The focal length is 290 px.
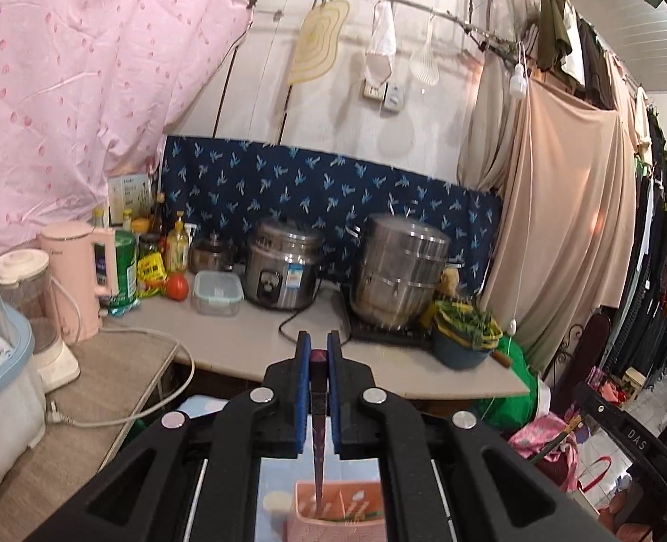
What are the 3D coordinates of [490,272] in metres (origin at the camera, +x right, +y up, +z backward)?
(0.670, -0.009, -1.106)

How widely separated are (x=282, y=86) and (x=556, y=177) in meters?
1.234

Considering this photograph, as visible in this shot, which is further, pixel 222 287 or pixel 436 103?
pixel 436 103

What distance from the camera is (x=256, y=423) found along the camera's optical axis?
6.7 cm

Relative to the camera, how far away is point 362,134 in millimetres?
1108

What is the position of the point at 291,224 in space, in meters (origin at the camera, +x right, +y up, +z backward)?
(-0.138, 0.154, -0.939)

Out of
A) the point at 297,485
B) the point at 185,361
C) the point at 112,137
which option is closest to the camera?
the point at 297,485

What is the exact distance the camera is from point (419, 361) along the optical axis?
823mm

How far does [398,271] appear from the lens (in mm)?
798

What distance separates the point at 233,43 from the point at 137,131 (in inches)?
23.04

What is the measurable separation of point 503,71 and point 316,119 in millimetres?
903

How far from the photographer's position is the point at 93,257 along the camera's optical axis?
460 millimetres

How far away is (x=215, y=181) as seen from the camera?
1027 mm

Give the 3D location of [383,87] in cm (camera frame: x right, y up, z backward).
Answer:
(21.5, 75.2, -101.4)

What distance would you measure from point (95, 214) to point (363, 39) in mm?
1242

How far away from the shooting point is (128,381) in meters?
0.422

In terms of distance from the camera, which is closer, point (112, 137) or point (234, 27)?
point (112, 137)

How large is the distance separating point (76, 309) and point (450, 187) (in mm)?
1294

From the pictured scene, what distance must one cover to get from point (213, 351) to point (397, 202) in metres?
0.849

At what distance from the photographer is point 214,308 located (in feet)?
2.521

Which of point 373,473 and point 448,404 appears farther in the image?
point 448,404

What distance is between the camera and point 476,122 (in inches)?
41.88

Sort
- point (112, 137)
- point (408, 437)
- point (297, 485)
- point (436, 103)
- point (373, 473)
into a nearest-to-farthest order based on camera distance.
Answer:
point (408, 437) → point (297, 485) → point (373, 473) → point (112, 137) → point (436, 103)
